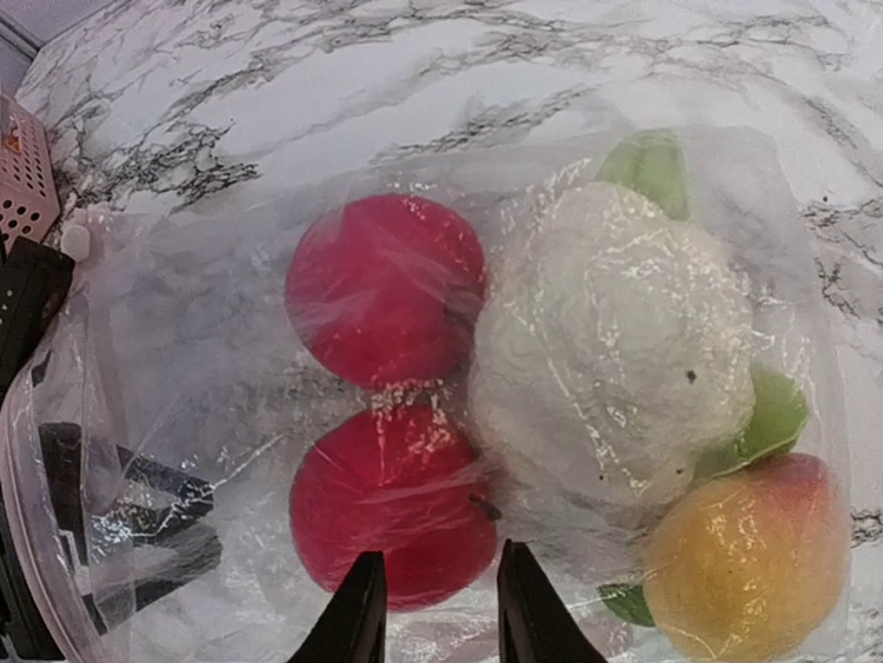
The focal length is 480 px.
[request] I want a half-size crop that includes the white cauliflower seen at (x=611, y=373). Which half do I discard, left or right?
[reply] left
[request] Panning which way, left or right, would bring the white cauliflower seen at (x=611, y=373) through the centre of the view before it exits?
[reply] right
